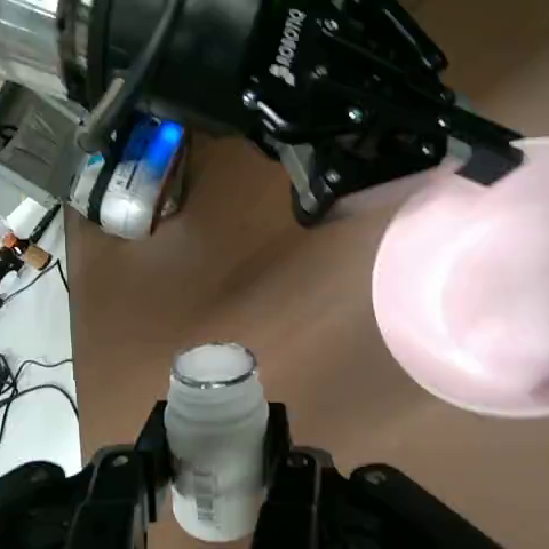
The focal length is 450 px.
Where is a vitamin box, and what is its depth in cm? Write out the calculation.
Position in the image: (214, 452)
Edge pixels: (168, 443), (263, 443)
Size in pixels = 263 - 168 = 95 px
Real size ~ 2.8 cm
Depth = focal length * real size / size in pixels = 450 * 2.8 / 95 = 13.3 cm
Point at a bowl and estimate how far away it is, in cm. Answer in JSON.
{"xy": [500, 302], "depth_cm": 28.5}
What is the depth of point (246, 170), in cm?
72.6
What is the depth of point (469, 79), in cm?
56.0
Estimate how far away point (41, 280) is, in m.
0.938
